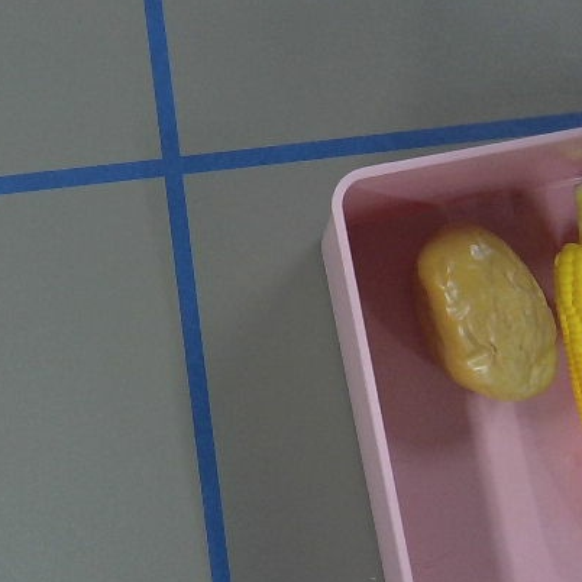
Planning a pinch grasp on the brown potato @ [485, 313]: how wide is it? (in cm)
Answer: 5.9
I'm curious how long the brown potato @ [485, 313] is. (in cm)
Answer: 9.1
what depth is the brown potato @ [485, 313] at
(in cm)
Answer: 32.4
